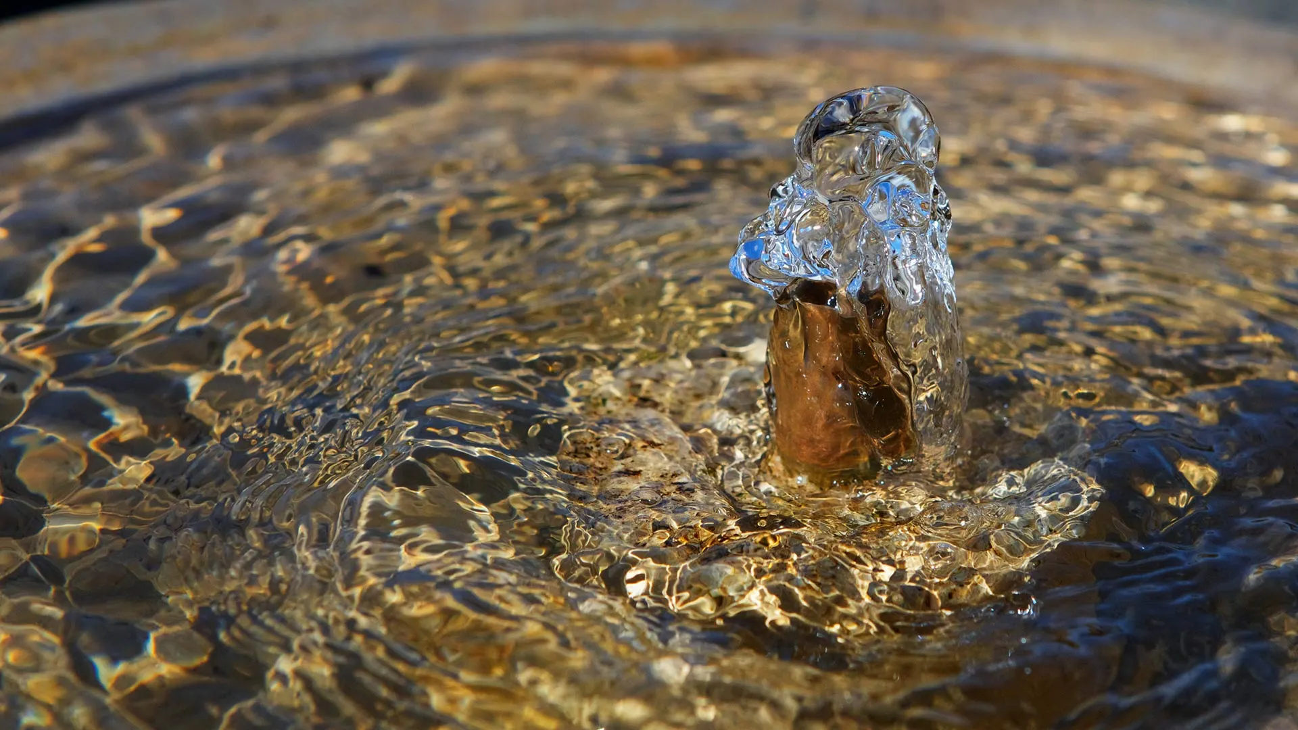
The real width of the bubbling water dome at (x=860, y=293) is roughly 4.9 cm.
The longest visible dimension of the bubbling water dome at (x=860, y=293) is 8.8 cm.
